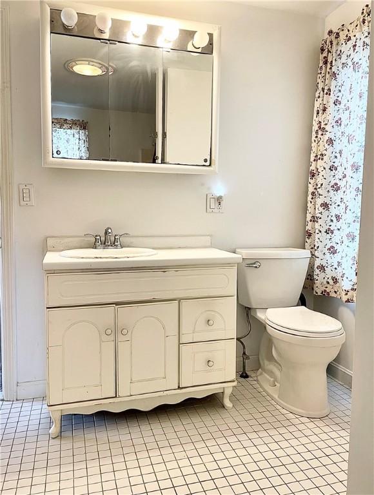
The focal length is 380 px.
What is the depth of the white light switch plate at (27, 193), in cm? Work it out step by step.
Edge pixels: (26, 184), (26, 206)
Actual size: about 11.4 cm
Size in the image = 206 - 184 = 22 px
Distance = focal length * actual size / size in the image = 380 * 11.4 / 22 = 196.9 cm
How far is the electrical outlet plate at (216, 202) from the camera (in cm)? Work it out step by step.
Edge pixels: (214, 194), (214, 213)
Actual size: about 11.2 cm
Size in the image = 213 - 194 = 19 px
Distance = focal length * actual size / size in the image = 380 * 11.2 / 19 = 224.0 cm
